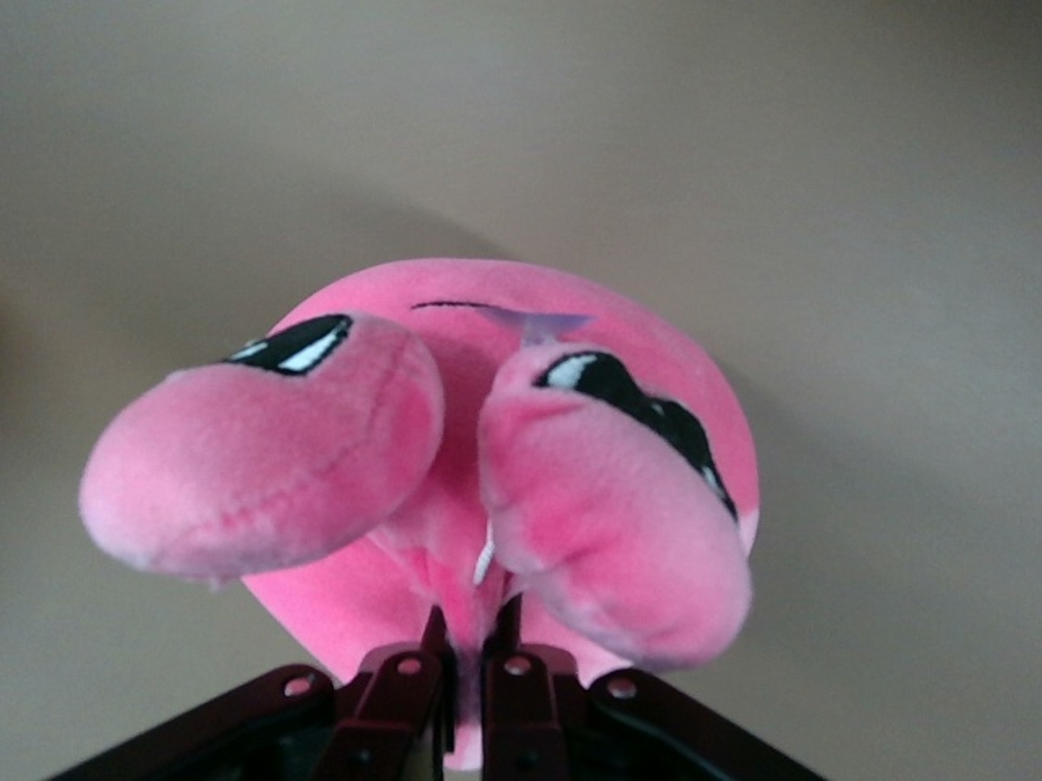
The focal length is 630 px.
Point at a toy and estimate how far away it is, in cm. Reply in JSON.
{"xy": [458, 435], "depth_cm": 13.5}
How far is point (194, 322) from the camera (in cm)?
32.8
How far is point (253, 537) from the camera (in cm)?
9.0
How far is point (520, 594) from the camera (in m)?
0.140
